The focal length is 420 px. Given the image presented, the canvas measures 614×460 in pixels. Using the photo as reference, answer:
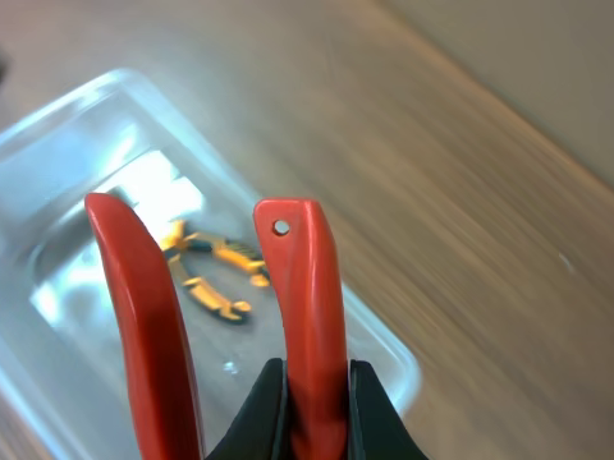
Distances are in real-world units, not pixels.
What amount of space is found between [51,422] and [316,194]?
285mm

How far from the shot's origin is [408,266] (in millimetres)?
384

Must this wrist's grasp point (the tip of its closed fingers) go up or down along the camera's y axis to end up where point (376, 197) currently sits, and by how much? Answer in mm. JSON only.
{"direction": "up", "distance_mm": 67}

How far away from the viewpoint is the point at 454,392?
34.9 cm

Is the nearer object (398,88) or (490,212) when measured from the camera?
(490,212)

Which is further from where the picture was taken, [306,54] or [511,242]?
[306,54]

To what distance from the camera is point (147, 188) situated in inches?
15.35

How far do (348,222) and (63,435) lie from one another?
28.7 cm

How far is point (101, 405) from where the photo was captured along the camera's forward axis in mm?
328

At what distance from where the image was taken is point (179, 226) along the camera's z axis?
0.380 m

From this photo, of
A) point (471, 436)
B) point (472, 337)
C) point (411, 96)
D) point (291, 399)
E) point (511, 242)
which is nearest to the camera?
point (291, 399)

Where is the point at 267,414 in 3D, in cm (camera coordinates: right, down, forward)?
(-0.6, 3.0, 6.7)

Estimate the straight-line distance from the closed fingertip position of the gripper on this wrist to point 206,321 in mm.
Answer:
276

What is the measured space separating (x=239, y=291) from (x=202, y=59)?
25.5 cm

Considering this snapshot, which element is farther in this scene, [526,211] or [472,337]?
[526,211]

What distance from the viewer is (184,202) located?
1.274ft

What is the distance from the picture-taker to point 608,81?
357 mm

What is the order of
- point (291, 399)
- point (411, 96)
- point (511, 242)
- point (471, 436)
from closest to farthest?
point (291, 399), point (471, 436), point (511, 242), point (411, 96)

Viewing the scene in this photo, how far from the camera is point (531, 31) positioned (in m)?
0.377

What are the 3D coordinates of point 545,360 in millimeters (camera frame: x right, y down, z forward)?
(214, 117, 363)

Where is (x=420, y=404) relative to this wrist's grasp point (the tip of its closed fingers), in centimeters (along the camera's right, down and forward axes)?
(9.2, 11.2, 24.9)

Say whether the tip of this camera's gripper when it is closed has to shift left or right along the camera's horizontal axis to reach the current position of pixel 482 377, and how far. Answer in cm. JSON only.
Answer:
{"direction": "right", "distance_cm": 15.0}

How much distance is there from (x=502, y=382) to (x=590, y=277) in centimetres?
14.2

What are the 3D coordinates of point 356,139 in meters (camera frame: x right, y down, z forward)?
(0.051, -0.093, 0.424)

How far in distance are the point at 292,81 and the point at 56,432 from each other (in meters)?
0.379

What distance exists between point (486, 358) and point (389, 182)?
186 millimetres

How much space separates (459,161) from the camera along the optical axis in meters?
0.425
